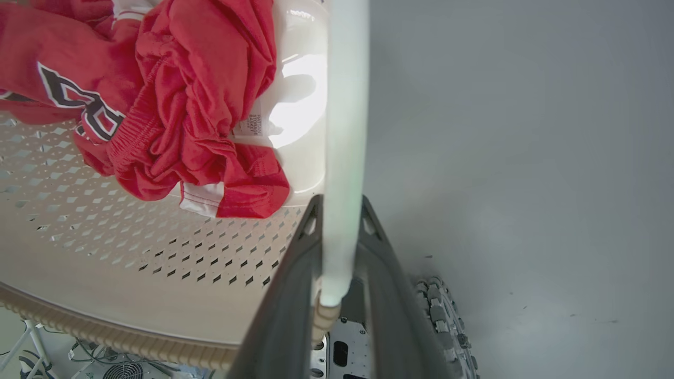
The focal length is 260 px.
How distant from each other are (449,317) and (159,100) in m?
0.51

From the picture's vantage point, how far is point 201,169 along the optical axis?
8.27 inches

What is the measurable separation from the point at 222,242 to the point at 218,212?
0.114ft

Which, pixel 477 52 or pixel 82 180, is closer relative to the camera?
pixel 82 180

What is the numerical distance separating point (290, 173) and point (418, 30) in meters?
0.29

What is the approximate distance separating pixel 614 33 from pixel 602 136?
13.8 cm

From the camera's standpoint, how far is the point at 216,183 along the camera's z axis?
23.2 cm

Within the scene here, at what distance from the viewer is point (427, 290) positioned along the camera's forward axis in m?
0.46

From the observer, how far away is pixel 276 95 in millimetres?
246

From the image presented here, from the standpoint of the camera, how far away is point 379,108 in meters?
0.43

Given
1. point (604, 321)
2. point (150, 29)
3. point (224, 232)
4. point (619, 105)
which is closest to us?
point (150, 29)

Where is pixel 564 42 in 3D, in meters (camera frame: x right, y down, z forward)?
(0.310, -0.194, 0.330)

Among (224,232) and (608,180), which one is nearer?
(224,232)

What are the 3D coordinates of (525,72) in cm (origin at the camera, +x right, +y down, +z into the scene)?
(27.0, -16.1, 35.5)

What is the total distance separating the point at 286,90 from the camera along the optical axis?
9.64 inches

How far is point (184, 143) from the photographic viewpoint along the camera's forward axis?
19.8 cm

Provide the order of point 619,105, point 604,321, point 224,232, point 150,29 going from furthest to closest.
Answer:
point 604,321 → point 619,105 → point 224,232 → point 150,29

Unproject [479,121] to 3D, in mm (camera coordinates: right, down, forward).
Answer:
(225, -100, 396)

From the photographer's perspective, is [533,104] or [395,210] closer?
[533,104]

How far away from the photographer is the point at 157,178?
0.667 ft

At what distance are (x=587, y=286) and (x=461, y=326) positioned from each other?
0.24 m

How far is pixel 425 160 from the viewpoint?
441 mm

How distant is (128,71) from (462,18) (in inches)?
15.56
